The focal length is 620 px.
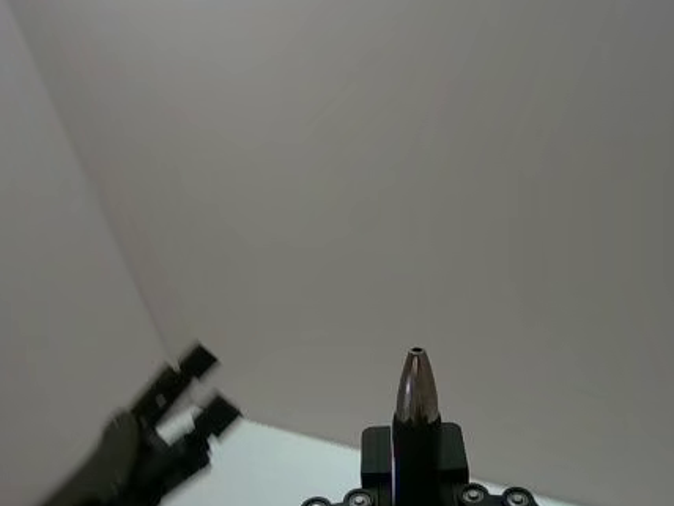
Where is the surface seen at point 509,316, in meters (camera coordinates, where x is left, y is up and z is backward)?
(-0.139, -0.051, -0.489)

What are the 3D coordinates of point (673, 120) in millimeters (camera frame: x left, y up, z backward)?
(-192, 76, -338)

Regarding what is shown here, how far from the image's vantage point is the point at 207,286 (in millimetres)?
823

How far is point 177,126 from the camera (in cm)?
70.0

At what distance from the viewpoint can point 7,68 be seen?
85.0 centimetres

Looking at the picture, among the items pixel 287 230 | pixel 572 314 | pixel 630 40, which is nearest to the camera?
pixel 630 40

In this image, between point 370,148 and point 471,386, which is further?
point 471,386

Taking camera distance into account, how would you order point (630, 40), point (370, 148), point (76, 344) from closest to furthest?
point (630, 40) → point (370, 148) → point (76, 344)

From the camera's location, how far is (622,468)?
47.5 centimetres

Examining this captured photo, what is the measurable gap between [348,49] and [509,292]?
22.6 centimetres

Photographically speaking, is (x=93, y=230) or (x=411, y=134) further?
(x=93, y=230)

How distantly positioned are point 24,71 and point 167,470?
721 mm

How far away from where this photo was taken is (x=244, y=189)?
2.178 ft

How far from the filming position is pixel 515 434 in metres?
0.544

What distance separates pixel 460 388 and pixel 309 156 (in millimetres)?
255

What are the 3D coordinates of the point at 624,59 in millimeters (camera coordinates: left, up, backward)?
(-165, 112, -342)

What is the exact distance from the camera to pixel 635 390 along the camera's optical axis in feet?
1.429

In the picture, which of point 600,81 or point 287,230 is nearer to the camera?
point 600,81

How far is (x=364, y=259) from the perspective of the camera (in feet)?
1.903

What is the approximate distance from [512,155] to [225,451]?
586mm

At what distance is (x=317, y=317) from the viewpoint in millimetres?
677

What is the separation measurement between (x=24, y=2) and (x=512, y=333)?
2.406ft

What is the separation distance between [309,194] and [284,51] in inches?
5.25
